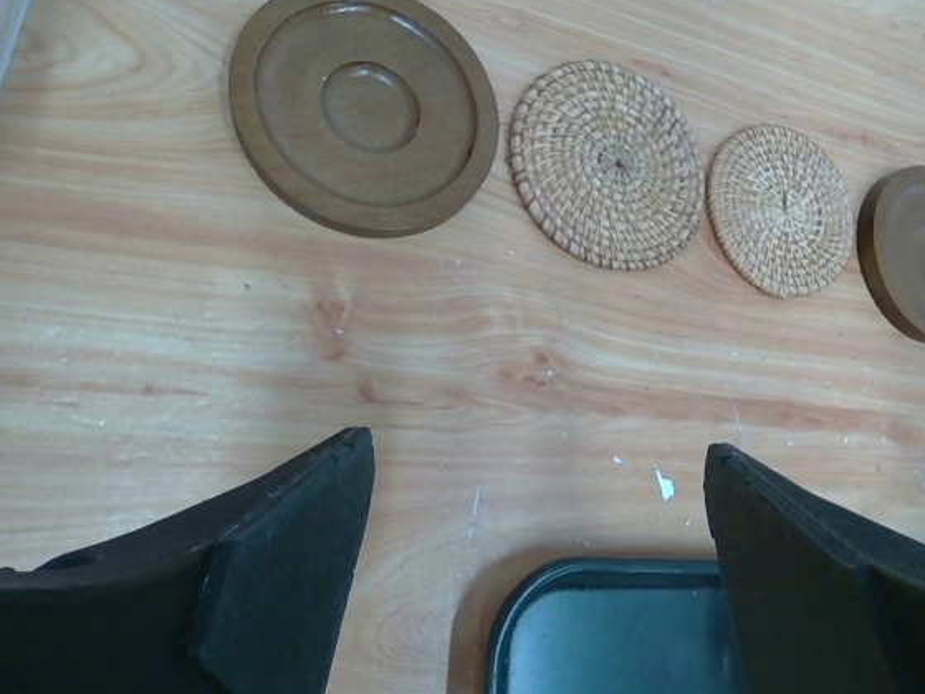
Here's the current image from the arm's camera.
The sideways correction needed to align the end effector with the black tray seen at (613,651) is 0.033 metres right.
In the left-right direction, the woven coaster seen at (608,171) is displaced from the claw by 0.029 metres right.
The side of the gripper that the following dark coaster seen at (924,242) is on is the right.
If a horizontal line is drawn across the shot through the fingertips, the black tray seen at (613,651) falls below it.
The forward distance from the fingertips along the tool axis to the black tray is 0.006 metres.
